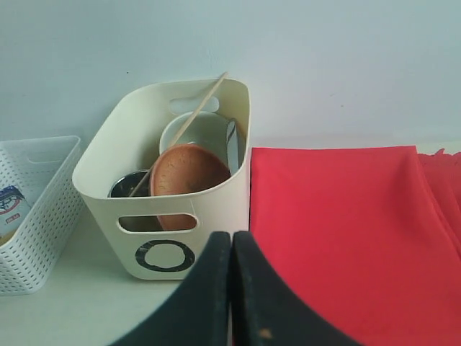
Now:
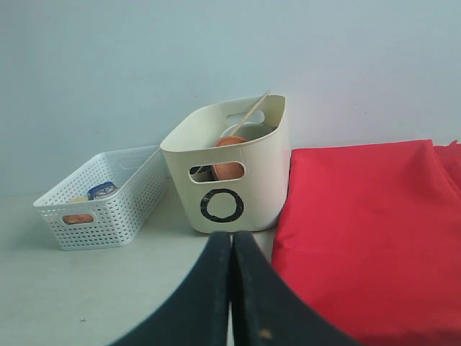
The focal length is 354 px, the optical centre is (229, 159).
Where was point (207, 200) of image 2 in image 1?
[144, 250]
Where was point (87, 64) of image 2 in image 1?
out of view
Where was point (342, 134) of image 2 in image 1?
[312, 128]
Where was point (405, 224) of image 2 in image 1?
[393, 282]
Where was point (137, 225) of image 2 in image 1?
[50, 261]
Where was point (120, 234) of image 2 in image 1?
[26, 282]
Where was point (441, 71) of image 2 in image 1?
[439, 63]
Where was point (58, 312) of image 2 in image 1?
out of view
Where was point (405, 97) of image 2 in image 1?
[391, 90]
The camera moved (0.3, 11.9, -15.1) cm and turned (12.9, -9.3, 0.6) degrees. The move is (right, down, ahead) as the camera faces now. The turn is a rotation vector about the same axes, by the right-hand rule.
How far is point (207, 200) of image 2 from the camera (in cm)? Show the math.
In image 1: (144, 250)
Lens distortion: small
Corrected for the turn = (144, 250) rotated by (-12.9, 9.3, -0.6) degrees = (200, 339)
Shift in y = 339 - 200 = 139 px
Pixels from centre = 339 - 159 = 180 px
Depth = (focal length × move down - pixels from centre × move ahead) / shift = (354 × 11.9 - 180 × (-15.1)) / 139 = (4212.6 - (-2718)) / 139 = 6930.6 / 139 = 49.9 cm
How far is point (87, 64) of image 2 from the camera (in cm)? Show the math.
In image 1: out of view, so can't triangulate
Depth by eye ≈ 71.0 cm
